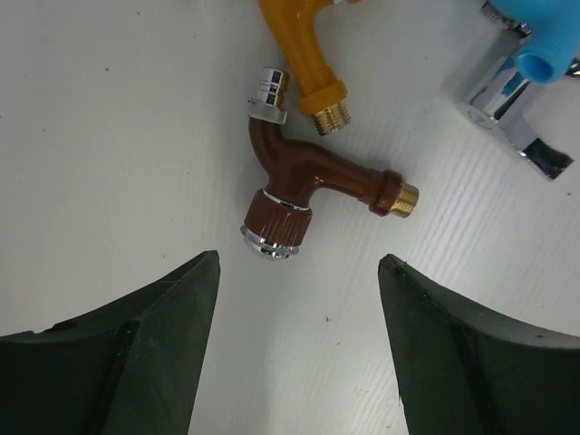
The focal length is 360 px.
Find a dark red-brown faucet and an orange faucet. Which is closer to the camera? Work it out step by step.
Dark red-brown faucet: at (301, 168), depth ≈ 19.8 cm
Orange faucet: at (288, 17), depth ≈ 17.4 cm
Depths: 17.4 < 19.8
Answer: orange faucet
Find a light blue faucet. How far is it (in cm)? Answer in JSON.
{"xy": [545, 59], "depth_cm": 14.5}
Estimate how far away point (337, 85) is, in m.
0.187
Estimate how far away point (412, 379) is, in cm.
10.5
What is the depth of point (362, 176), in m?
0.202
